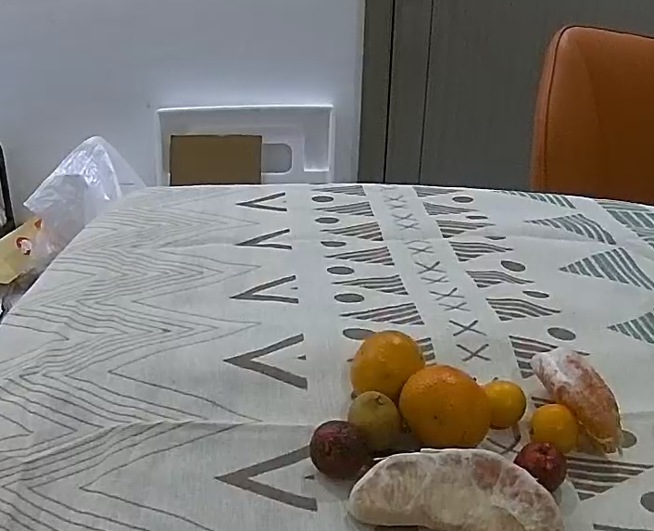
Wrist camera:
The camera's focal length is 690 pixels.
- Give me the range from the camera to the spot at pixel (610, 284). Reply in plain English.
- Close to 466 millimeters.
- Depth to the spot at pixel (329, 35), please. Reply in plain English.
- The camera is 1711 millimeters from the spot at pixel (329, 35).
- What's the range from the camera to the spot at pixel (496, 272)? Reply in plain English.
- 466 millimeters.
